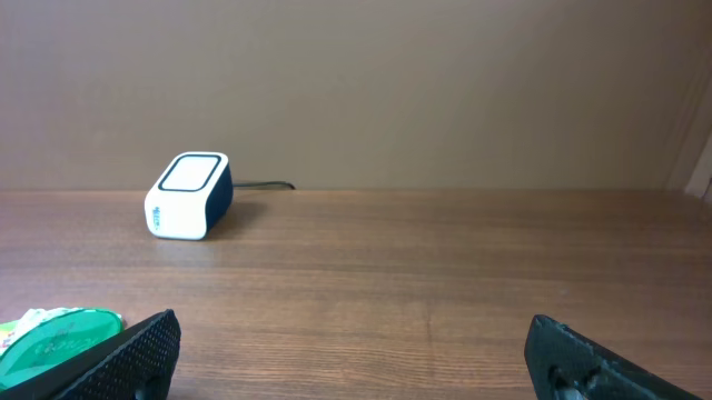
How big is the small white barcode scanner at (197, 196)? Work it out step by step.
True span ≈ 11.3 cm
Edges: (147, 196), (231, 196)
Span in the image = 231 − 147 = 84 px
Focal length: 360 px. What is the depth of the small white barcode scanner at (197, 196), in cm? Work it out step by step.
Distance = focal length × true span / span in the image = 360 × 11.3 / 84 = 48.4 cm
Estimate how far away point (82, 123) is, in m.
0.610
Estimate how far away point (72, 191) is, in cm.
65.4
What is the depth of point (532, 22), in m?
0.518
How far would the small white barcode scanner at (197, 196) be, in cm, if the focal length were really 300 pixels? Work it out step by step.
Distance = focal length × true span / span in the image = 300 × 11.3 / 84 = 40.4 cm
